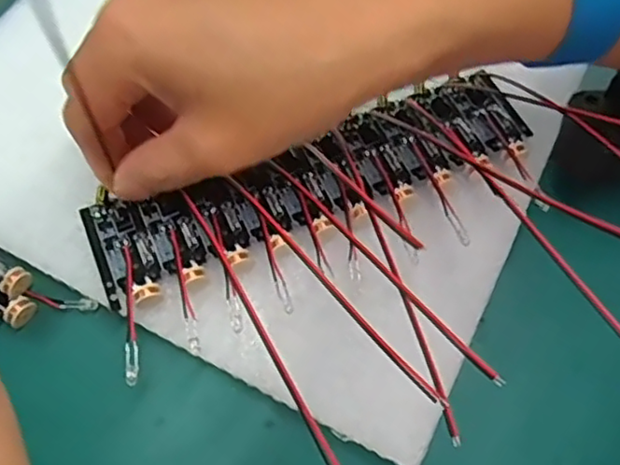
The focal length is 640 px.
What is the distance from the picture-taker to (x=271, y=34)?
170 millimetres

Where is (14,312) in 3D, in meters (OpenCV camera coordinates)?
(-0.098, 0.026, 0.214)

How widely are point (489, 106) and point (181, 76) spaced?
131 mm

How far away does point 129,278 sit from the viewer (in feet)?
0.697

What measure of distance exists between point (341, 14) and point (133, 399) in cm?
13.7

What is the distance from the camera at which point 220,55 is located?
0.169m

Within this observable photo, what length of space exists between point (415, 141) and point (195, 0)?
0.103m

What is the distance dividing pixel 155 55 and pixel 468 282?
0.417ft

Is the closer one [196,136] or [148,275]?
[196,136]

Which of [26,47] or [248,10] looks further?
[26,47]

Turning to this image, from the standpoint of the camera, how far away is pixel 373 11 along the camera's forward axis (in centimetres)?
17.2

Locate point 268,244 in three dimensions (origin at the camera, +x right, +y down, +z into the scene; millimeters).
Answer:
(-14, 4, 218)

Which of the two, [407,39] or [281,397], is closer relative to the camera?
[407,39]

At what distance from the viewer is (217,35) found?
16.8 centimetres

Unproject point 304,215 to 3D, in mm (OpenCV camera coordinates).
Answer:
(-2, -6, 226)

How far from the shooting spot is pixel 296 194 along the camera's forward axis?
0.231m

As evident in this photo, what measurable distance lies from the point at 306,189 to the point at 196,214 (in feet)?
0.132

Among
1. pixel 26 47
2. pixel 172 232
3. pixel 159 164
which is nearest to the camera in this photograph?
pixel 159 164

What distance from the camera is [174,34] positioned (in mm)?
168

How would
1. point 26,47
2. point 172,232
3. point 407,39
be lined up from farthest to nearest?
point 26,47, point 172,232, point 407,39

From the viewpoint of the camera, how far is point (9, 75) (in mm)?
252

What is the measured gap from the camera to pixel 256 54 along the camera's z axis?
16.9 centimetres
